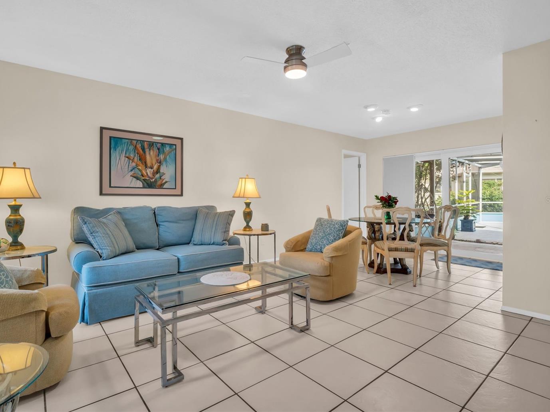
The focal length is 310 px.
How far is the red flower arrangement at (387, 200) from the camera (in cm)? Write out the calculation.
Edges: (375, 200), (398, 200)
True size ≈ 33.2 cm
Size in the image = 398 − 375 = 23 px
Distance = focal length × true size / size in the image = 310 × 33.2 / 23 = 447.5 cm
